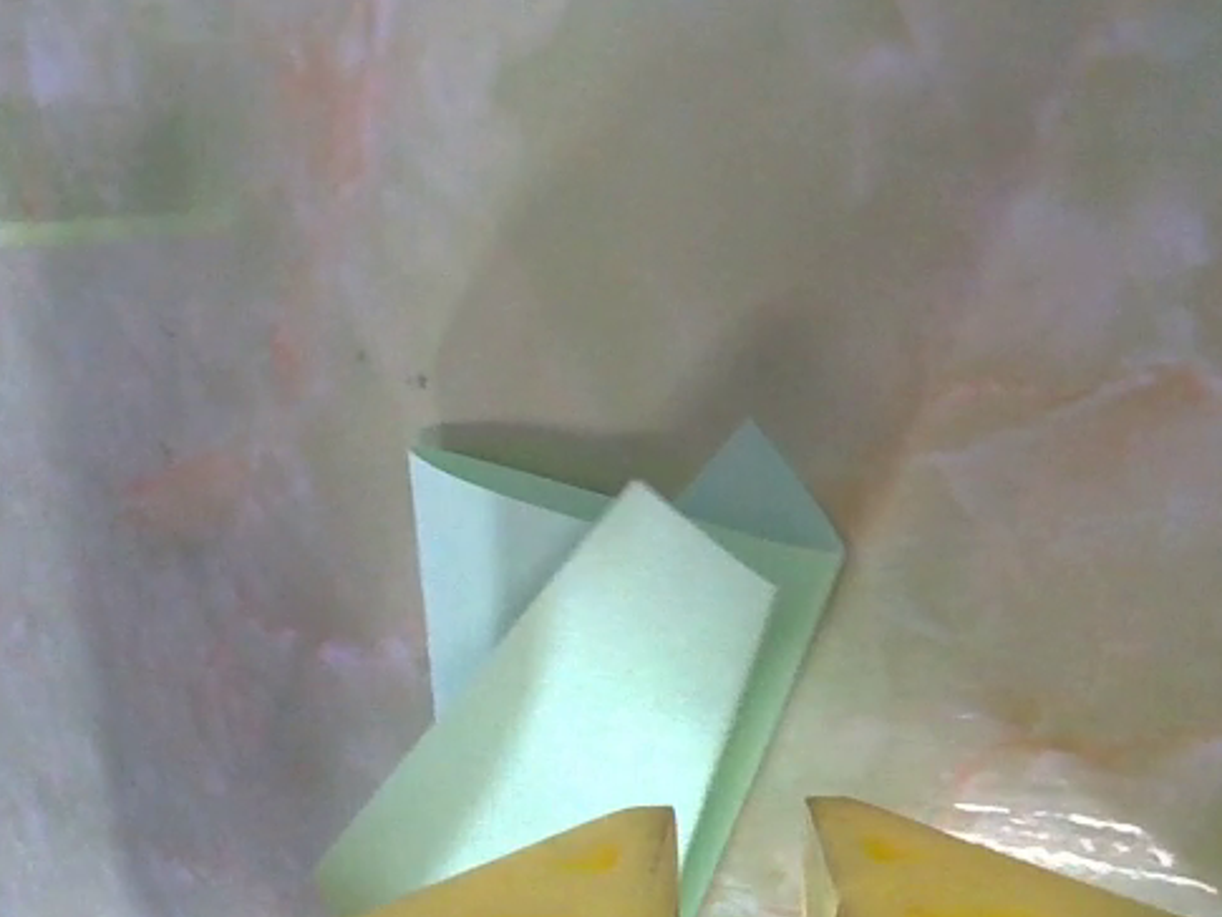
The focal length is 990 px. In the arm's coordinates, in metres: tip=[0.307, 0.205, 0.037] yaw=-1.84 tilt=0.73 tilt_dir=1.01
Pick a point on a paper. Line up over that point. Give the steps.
Paper: at (530, 751)
Spot straight below the gripper: (881, 740)
Gap right in the image ≈ -0.038 m
Gap up in the image ≈ -0.006 m
Image right, in the arm's axes = (cos(yaw), sin(yaw)) = (cos(-1.84), sin(-1.84)) = (-0.266, -0.964)
Image up, in the arm's axes = (-sin(yaw), cos(yaw)) = (0.964, -0.266)
Move = gap right × image right + gap up × image up = -0.038 × (-0.266, -0.964) + (-0.006) × (0.964, -0.266) = (0.004, 0.038) m
Goal = tip + move = (0.307, 0.205) + (0.004, 0.038) = (0.311, 0.243) m
Distance to move = √(0.004² + 0.038²) = 0.038 m
Lined up before the move (within 0.02 m)? 0.038 ≥ 0.02, so no
